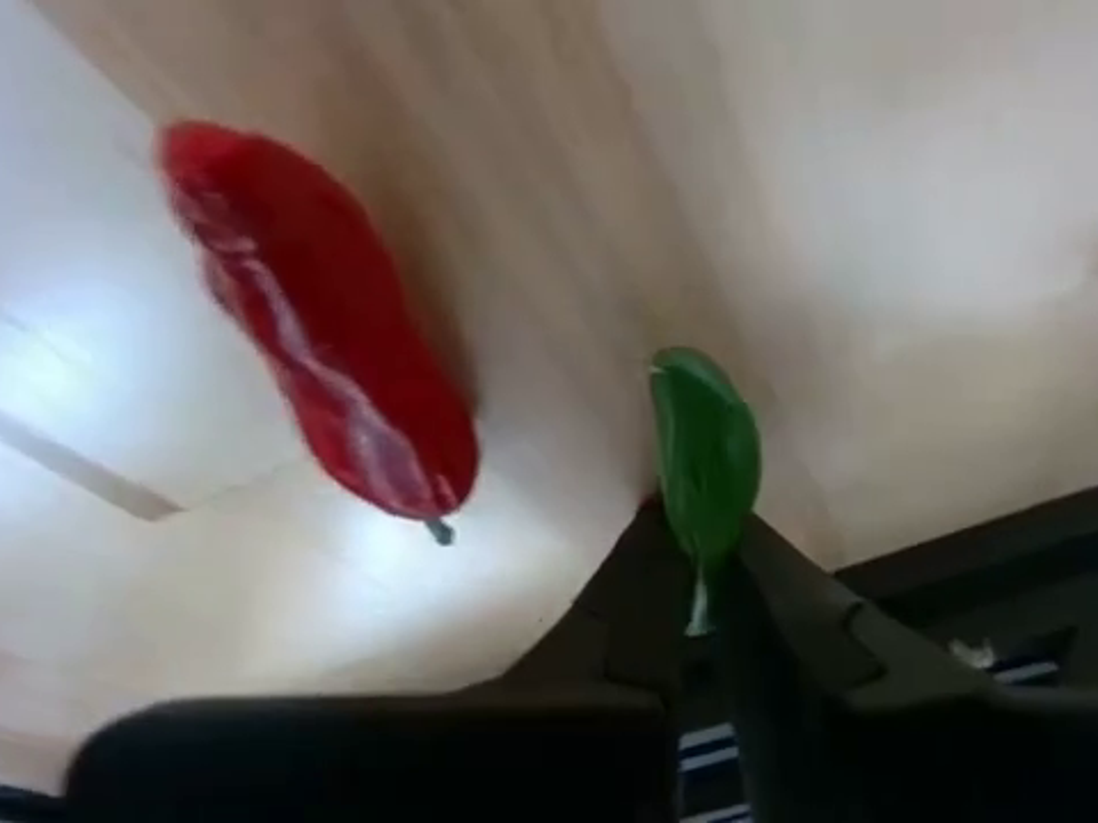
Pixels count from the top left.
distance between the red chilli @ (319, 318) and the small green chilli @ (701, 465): 4 centimetres
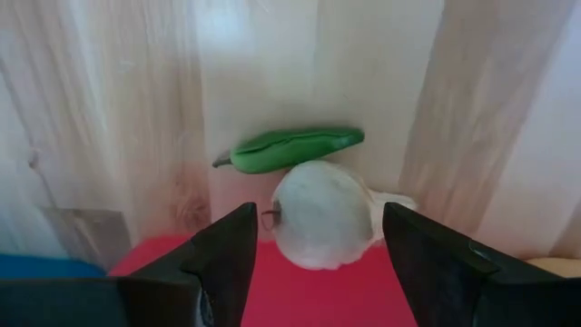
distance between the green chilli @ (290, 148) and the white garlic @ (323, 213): 3 centimetres
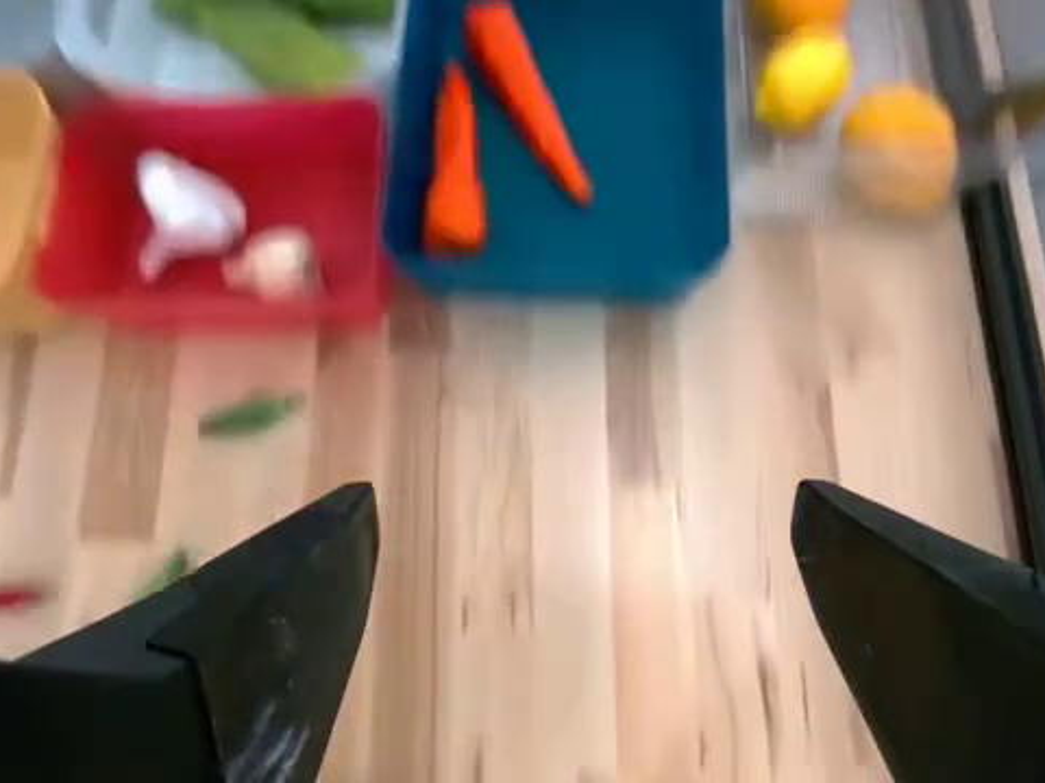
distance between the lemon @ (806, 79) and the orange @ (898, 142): 7 centimetres
